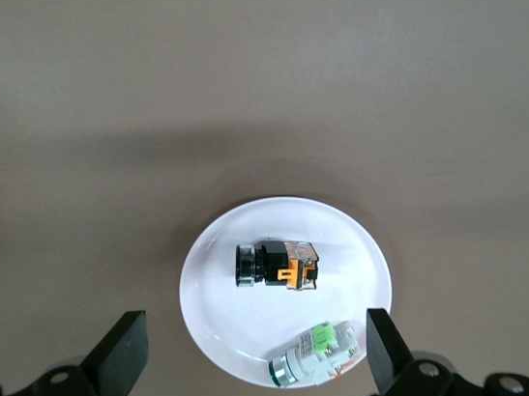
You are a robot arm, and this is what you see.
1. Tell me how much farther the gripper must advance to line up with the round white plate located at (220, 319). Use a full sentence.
Along where the gripper points, the separation between its tips and the round white plate located at (220, 319) is 17.4 cm.
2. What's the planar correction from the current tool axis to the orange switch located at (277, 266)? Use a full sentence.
The sideways and vertical offset from the gripper's axis to the orange switch located at (277, 266) is 0.9 cm right and 2.3 cm down.
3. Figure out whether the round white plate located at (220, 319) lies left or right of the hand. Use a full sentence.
With the gripper as reference, the round white plate located at (220, 319) sits to the left.
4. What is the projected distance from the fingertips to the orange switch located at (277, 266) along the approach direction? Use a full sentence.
To be level with the orange switch located at (277, 266), the gripper must still advance 13.0 cm.
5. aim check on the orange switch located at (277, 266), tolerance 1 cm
No
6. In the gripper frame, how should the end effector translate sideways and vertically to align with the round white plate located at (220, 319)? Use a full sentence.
The in-plane displacement from the gripper axis to the round white plate located at (220, 319) amounts to 4.4 cm left and 9.0 cm down.
